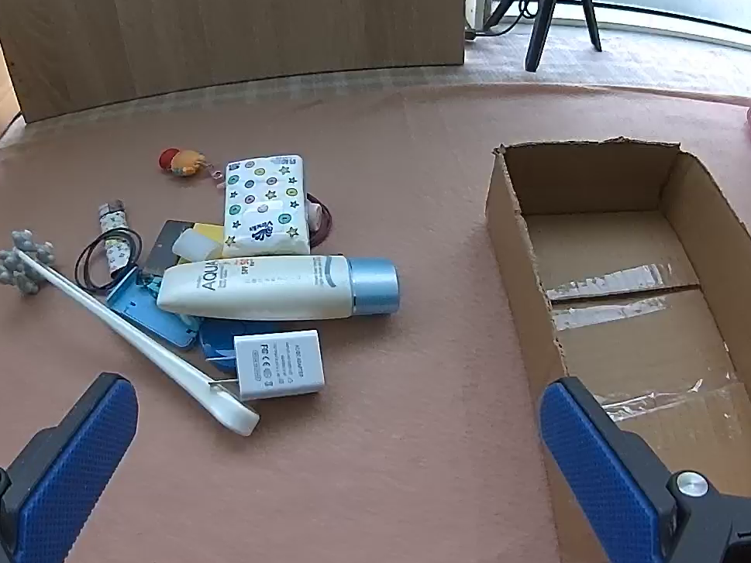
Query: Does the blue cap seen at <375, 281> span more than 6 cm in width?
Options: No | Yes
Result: No
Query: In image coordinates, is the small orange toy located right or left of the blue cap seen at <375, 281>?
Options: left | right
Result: left
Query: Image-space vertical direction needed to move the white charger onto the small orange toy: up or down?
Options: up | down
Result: up
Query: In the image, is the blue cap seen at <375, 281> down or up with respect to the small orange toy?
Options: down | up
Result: down
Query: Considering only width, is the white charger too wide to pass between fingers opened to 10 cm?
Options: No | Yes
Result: No
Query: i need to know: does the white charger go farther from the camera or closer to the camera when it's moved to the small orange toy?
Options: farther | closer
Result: farther
